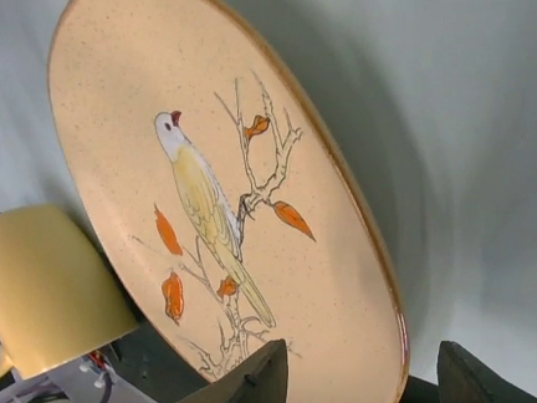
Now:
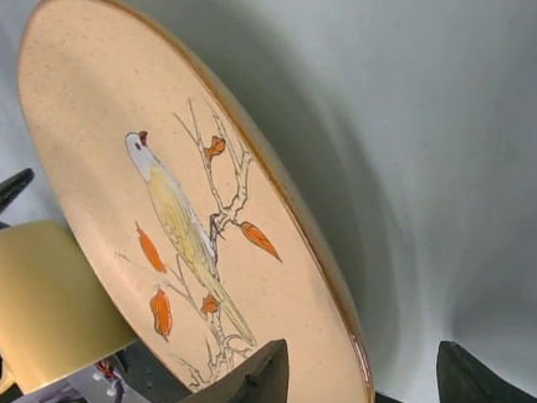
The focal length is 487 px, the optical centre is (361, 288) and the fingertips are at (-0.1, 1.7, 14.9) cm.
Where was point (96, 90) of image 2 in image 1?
[131, 69]
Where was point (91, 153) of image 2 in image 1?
[114, 133]
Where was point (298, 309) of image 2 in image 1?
[328, 288]
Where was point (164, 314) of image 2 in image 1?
[176, 297]
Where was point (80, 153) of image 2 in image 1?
[102, 133]
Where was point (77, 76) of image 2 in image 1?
[113, 55]
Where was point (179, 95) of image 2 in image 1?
[225, 74]
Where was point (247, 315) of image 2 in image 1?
[269, 296]
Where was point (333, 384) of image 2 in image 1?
[360, 362]
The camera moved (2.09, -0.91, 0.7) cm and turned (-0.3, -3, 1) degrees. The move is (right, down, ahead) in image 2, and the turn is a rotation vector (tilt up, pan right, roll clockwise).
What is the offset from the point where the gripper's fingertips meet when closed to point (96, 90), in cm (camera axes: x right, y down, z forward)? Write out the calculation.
Same point in image 1: (131, 69)
Lens distortion: small
Without the rotation = (131, 69) rotated by (0.3, 3, -1) degrees = (157, 75)
Disparity in x = 157 - 96 = 61 px
Pixels from centre = 157 - 361 = -204 px
Depth = (focal length * move right - pixels from centre * move ahead) / disparity = (487 * 2.09 - (-204) * 0.7) / 61 = (1017.83 - (-142.8)) / 61 = 1160.63 / 61 = 19.0 cm
Right of the camera = (x - centre x) * depth / focal length = (96 - 361) * 19.0 / 487 = -10.3 cm
Down from the camera = (y - centre y) * depth / focal length = (90 - 288) * 19.0 / 487 = -7.7 cm
Offset = (right, down, depth) - fingertips = (-10.3, -7.7, 19.0) - (-0.1, 1.7, 14.9) = (-10.2, -9.4, 4.1) cm
Is that point where the fingertips would close? no
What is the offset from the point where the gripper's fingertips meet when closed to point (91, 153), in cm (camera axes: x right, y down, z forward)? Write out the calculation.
Same point in image 1: (114, 133)
Lens distortion: small
Without the rotation = (114, 133) rotated by (0.3, 3, -1) degrees = (142, 138)
Disparity in x = 142 - 91 = 51 px
Pixels from centre = 142 - 361 = -219 px
Depth = (focal length * move right - pixels from centre * move ahead) / disparity = (487 * 2.09 - (-219) * 0.7) / 51 = (1017.83 - (-153.3)) / 51 = 1171.13 / 51 = 23.0 cm
Right of the camera = (x - centre x) * depth / focal length = (91 - 361) * 23.0 / 487 = -12.8 cm
Down from the camera = (y - centre y) * depth / focal length = (153 - 288) * 23.0 / 487 = -6.4 cm
Offset = (right, down, depth) - fingertips = (-12.8, -6.4, 23.0) - (-0.1, 1.7, 14.9) = (-12.7, -8.1, 8.1) cm
Is that point where the fingertips would close? no
